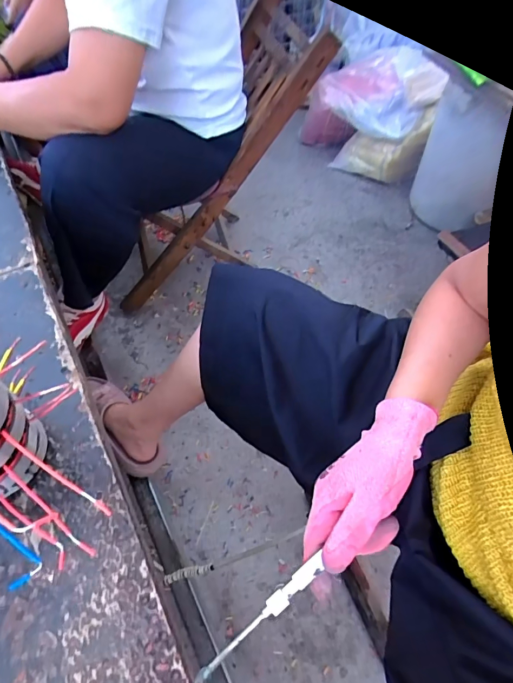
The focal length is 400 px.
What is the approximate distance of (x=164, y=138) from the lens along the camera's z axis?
2.718 ft

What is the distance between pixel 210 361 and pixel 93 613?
13.45 inches

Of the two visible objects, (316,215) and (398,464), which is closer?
(398,464)

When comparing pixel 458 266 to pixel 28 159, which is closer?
pixel 458 266

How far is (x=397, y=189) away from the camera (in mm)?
1451

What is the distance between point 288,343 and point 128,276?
33.12 inches

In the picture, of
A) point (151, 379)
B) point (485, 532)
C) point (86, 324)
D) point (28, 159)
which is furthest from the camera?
point (28, 159)

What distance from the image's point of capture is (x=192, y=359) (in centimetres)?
61.5

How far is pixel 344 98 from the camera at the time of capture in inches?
53.99

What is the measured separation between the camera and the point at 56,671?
303 mm

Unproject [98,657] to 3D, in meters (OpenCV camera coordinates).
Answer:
(-0.121, 0.243, 0.306)

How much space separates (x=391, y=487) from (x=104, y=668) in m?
0.256

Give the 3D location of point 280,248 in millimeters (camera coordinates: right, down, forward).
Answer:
(77, -302, 1301)

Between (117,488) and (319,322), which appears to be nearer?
(117,488)

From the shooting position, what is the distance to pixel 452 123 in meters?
1.073

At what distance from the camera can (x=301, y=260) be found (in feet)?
4.204

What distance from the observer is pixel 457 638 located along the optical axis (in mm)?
367

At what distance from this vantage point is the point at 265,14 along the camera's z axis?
3.294ft

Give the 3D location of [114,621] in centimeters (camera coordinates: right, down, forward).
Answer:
(-11.3, 22.4, 31.9)

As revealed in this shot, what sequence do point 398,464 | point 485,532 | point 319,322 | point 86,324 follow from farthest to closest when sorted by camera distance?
point 86,324 > point 319,322 > point 485,532 > point 398,464

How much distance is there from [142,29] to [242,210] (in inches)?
32.28

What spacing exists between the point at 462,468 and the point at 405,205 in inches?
48.02

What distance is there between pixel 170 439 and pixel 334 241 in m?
0.818
